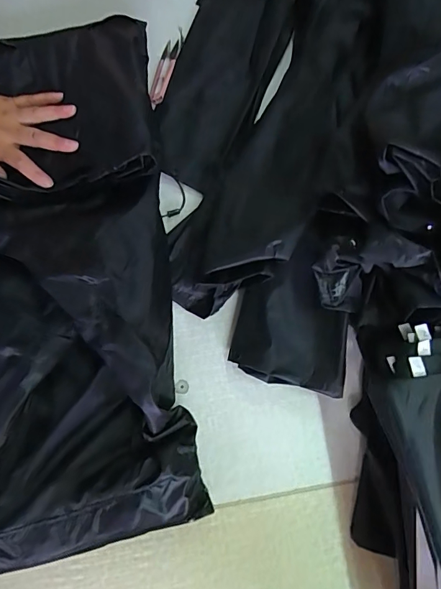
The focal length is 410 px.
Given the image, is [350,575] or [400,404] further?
[350,575]

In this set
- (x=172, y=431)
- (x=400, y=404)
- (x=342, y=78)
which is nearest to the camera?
(x=400, y=404)

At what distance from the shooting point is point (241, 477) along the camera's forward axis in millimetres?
435

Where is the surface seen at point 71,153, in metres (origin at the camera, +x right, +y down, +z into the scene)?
(-0.173, -0.164, 0.456)

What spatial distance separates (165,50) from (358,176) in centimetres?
32.3

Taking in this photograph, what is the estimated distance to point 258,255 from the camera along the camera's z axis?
1.347 feet

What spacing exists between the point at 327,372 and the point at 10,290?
0.331 metres

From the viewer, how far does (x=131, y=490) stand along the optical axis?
0.380m

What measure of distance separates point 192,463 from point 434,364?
23.3cm

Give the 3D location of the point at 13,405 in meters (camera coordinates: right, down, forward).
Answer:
(-0.191, 0.101, 0.387)

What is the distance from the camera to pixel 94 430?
16.14 inches

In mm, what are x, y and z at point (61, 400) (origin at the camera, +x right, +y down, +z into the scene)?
(-162, 106, 428)

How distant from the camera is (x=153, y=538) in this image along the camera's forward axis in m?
0.422

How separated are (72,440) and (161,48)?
19.19 inches

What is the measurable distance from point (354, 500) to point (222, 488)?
131 millimetres

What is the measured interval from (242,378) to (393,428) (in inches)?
5.93

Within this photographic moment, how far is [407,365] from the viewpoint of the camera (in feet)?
1.215

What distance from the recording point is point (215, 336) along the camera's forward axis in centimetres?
46.1

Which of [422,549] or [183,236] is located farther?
[183,236]

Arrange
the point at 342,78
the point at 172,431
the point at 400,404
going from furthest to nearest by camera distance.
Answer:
the point at 342,78, the point at 172,431, the point at 400,404

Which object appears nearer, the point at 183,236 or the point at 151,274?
the point at 151,274

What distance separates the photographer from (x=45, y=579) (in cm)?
41.3

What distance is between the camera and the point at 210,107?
50.4 cm
